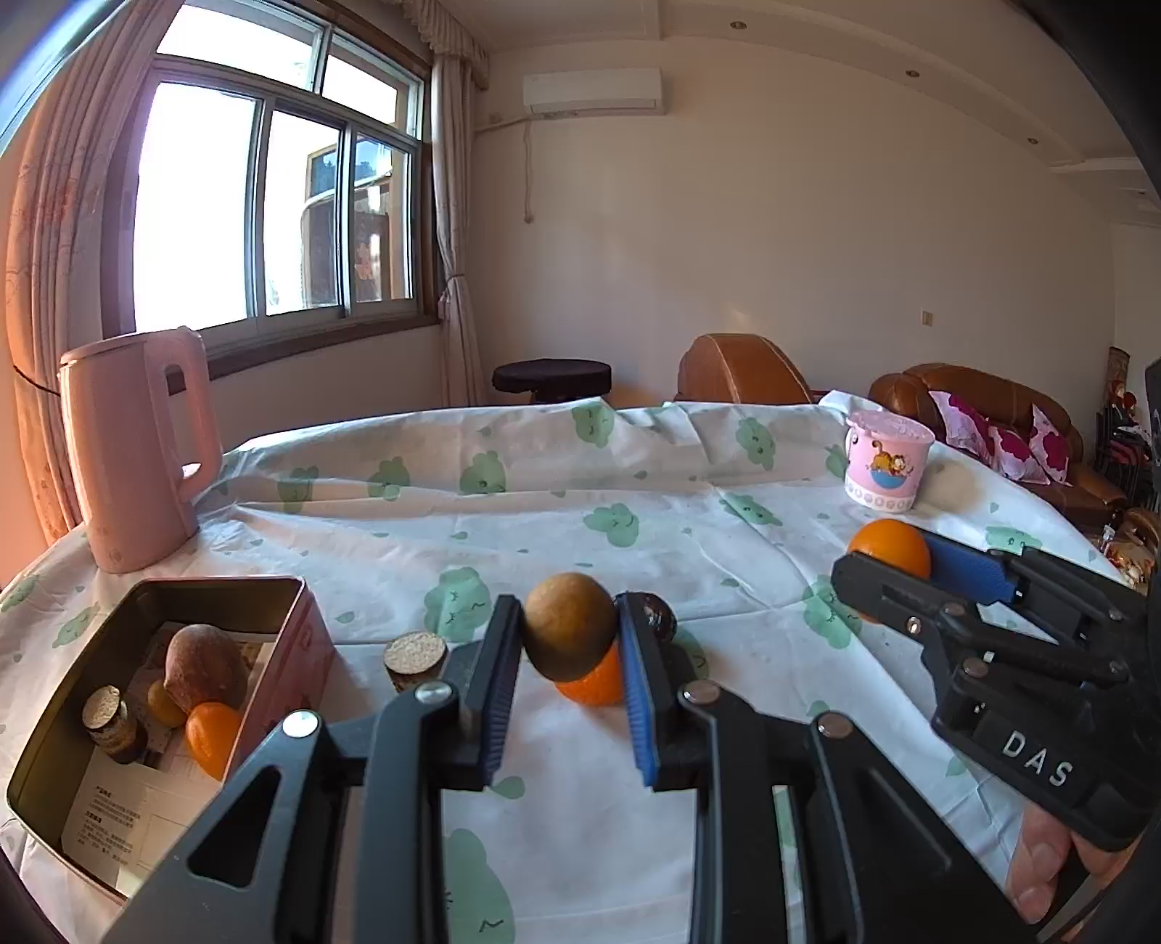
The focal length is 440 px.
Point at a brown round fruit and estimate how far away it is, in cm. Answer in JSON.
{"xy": [570, 617], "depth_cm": 10.7}
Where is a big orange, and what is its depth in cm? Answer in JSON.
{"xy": [892, 542], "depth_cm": 12.2}
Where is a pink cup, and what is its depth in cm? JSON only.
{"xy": [889, 447], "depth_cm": 34.3}
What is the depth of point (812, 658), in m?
0.209
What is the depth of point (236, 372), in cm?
102.0
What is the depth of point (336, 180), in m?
1.327
